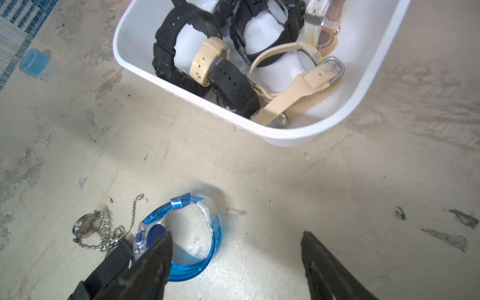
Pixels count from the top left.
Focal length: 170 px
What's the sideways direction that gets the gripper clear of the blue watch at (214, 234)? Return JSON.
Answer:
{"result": "right"}
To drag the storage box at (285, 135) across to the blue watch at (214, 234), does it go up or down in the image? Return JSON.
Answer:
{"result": "down"}
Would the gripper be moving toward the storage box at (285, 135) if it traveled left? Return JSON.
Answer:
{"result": false}
